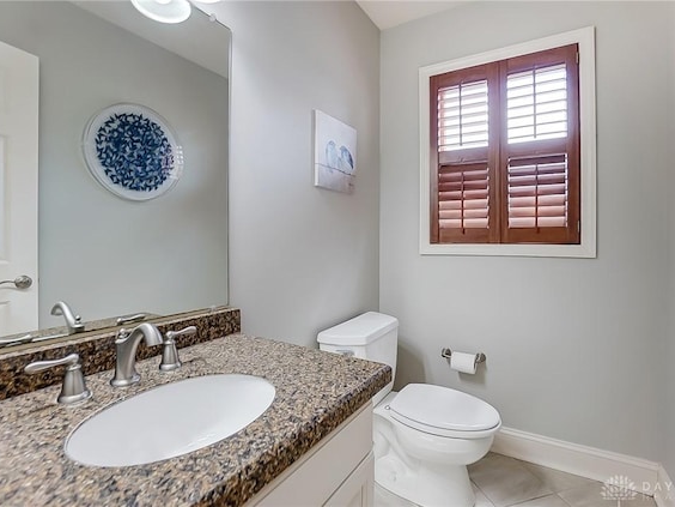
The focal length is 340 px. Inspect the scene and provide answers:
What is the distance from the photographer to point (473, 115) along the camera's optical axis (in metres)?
1.97

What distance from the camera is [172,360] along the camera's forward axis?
92 centimetres

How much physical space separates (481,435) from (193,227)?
1345mm

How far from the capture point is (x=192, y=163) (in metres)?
1.18

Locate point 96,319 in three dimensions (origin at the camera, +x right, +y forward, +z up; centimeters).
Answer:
(-64, 94, -18)

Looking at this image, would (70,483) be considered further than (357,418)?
No

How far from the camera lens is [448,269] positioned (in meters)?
2.05

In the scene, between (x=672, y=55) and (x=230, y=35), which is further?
(x=672, y=55)

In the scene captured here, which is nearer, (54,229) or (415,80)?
(54,229)

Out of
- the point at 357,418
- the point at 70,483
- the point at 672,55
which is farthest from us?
the point at 672,55

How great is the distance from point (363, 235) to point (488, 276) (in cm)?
77

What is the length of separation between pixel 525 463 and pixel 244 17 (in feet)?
8.11

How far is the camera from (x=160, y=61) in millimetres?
1085

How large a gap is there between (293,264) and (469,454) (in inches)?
42.3

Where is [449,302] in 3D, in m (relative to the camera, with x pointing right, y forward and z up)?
(0.68, 2.05, -0.30)

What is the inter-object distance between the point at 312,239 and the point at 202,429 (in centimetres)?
99

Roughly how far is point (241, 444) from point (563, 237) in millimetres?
1809

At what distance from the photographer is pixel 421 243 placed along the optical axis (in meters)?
2.12

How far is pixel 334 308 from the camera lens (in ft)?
6.00

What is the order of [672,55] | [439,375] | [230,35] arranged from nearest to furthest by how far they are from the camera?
1. [230,35]
2. [672,55]
3. [439,375]

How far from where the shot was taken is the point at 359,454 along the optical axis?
0.82 meters

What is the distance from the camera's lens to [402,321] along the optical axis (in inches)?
86.7

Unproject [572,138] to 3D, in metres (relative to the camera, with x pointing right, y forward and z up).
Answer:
(1.20, 1.70, 0.59)
